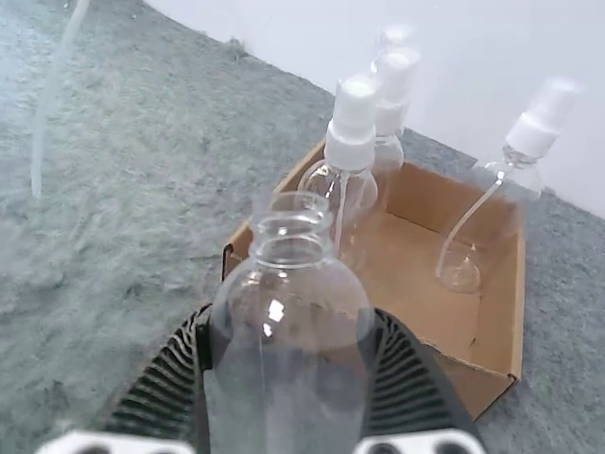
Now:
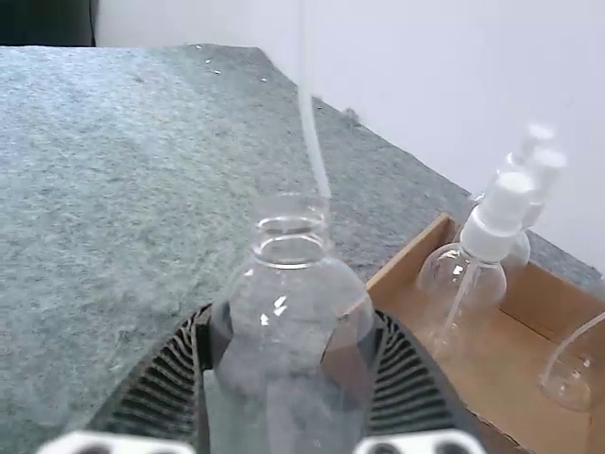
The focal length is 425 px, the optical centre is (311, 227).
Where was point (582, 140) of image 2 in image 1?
[457, 39]
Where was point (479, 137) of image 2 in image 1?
[364, 51]
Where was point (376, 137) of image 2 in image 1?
[267, 66]
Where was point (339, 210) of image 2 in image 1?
[232, 148]
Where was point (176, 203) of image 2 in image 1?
[48, 170]
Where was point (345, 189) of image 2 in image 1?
[236, 125]
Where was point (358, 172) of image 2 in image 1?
[250, 106]
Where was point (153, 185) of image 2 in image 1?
[18, 155]
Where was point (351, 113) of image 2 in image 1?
[235, 43]
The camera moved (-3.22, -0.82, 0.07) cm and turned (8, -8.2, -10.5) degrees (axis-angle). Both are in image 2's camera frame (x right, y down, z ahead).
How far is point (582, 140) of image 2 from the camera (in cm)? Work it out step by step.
Match in image 1: (457, 39)
Lens distortion: small
Without the rotation = (457, 39) rotated by (-8, 8.2, 10.5) degrees = (548, 131)
Shift in x = 548 - 582 = -34 px
Pixels from centre = 548 - 311 = 237 px
Depth = (focal length · move right - pixels from centre · move ahead) / shift = (425 · (-3.22) - 237 · 0.07) / (-34) = (-1368.5 - 16.59) / (-34) = -1385.09 / (-34) = 40.7 cm
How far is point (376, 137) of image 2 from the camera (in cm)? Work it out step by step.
Match in image 1: (267, 66)
Lens distortion: small
Without the rotation = (267, 66) rotated by (-8, 8.2, 10.5) degrees = (352, 131)
Shift in x = 352 - 376 = -24 px
Pixels from centre = 352 - 311 = 41 px
Depth = (focal length · move right - pixels from centre · move ahead) / shift = (425 · (-3.22) - 41 · 0.07) / (-24) = (-1368.5 - 2.87) / (-24) = -1371.37 / (-24) = 57.1 cm
